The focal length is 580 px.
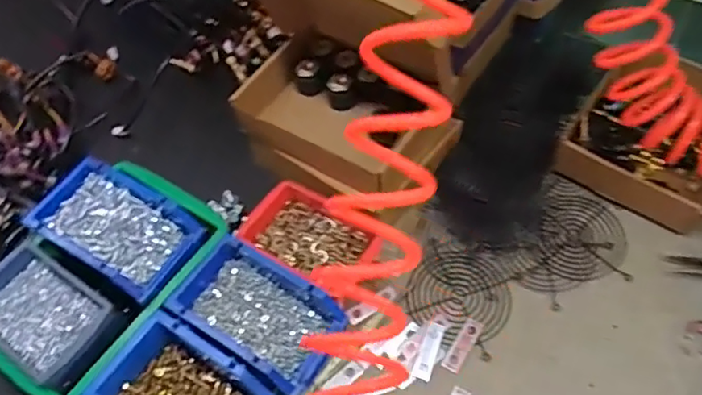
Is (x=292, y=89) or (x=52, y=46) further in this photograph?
(x=52, y=46)

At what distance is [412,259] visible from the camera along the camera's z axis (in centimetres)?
40.1

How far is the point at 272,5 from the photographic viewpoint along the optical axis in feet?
2.164

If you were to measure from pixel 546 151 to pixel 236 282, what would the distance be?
0.405m

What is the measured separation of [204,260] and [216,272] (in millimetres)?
25

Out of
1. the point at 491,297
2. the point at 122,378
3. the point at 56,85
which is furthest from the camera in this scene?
the point at 56,85

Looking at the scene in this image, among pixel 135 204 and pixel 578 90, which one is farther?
pixel 578 90

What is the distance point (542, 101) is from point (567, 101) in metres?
0.032

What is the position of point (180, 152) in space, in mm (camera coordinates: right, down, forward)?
(-237, -62, 811)

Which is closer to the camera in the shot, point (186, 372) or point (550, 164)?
point (186, 372)

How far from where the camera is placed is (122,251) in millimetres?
605

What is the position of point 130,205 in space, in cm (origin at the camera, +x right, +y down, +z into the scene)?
(-23.7, 0.9, 62.8)

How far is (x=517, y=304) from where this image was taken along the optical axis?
0.638 meters

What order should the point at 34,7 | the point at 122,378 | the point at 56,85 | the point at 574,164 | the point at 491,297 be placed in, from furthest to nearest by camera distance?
the point at 34,7, the point at 56,85, the point at 574,164, the point at 491,297, the point at 122,378

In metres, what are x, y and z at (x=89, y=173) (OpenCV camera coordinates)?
(-0.292, -0.027, 0.653)

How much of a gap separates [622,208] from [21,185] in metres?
0.755

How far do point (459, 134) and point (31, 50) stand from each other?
72.5cm

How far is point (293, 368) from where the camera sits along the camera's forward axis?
0.590 meters

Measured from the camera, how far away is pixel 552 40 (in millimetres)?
871

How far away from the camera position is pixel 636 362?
1.967 feet

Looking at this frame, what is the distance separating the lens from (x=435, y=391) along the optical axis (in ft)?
1.962

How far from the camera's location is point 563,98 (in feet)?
2.484

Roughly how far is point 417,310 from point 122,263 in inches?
12.49
